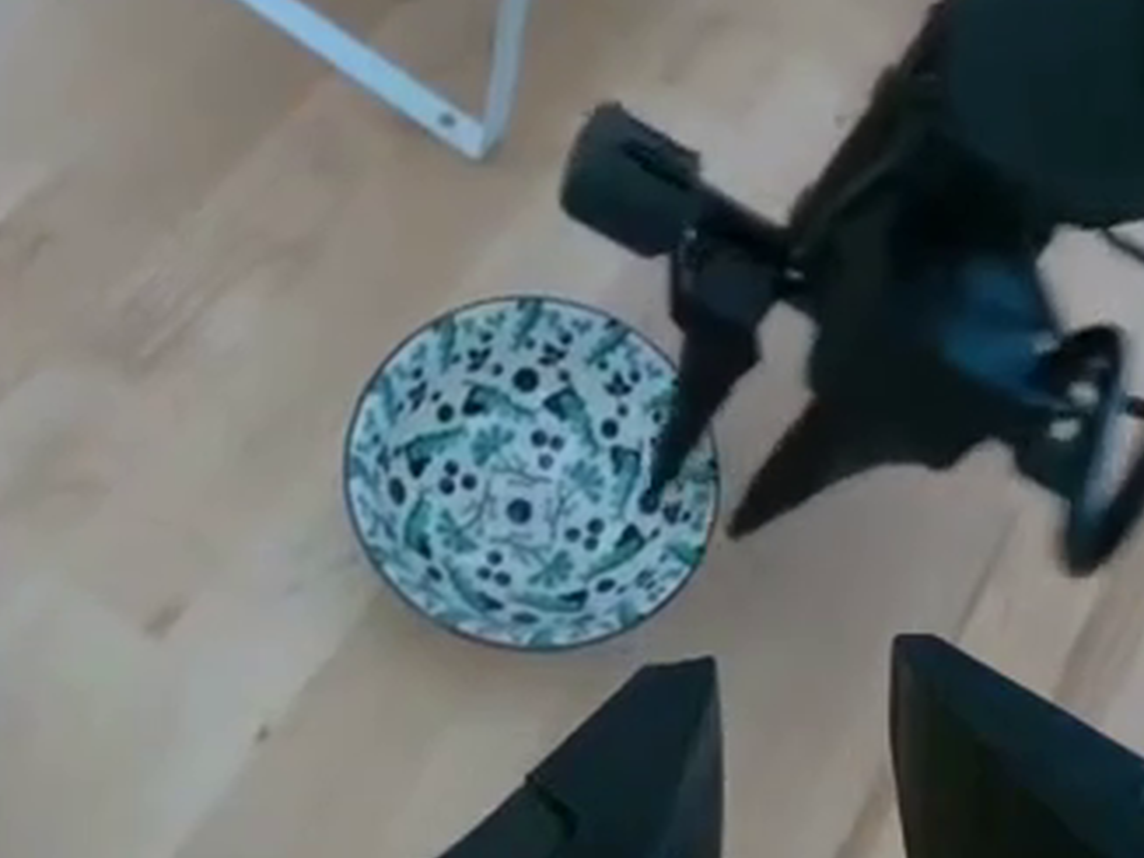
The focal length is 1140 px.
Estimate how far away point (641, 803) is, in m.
0.07
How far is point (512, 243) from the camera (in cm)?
44.5
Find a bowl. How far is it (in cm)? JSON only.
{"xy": [533, 481], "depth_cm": 41.0}
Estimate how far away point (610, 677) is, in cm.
40.1
